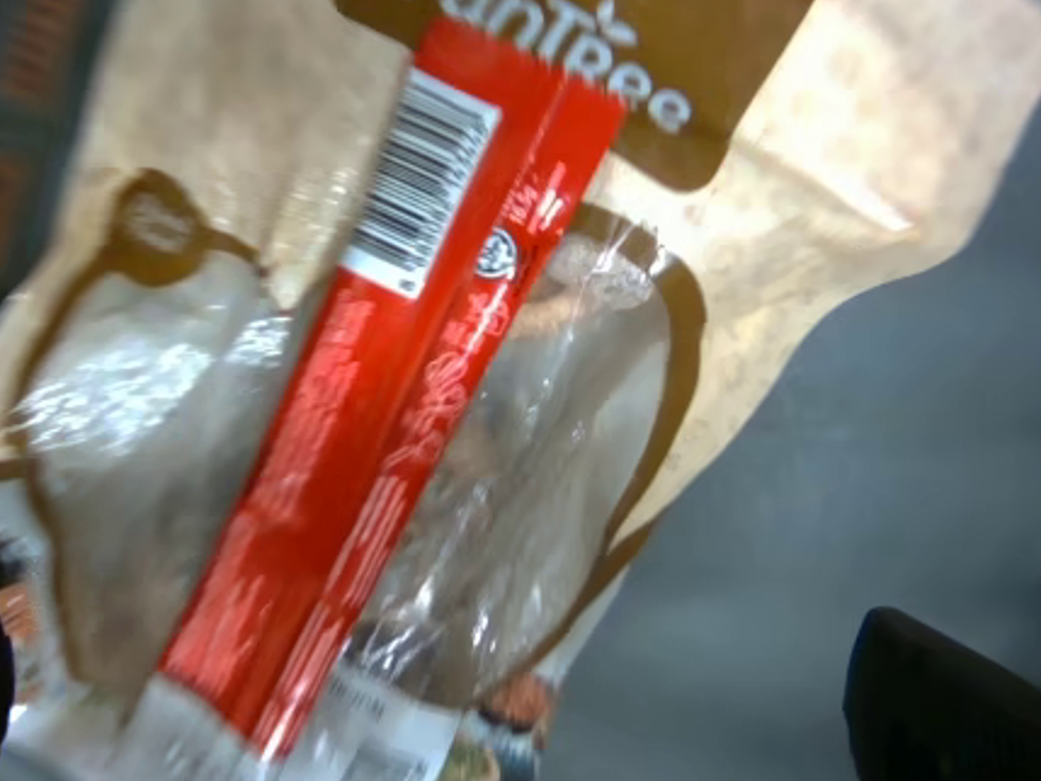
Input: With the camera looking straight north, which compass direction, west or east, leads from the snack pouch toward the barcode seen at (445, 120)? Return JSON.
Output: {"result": "west"}
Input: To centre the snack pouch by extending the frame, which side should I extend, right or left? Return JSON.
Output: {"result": "right"}
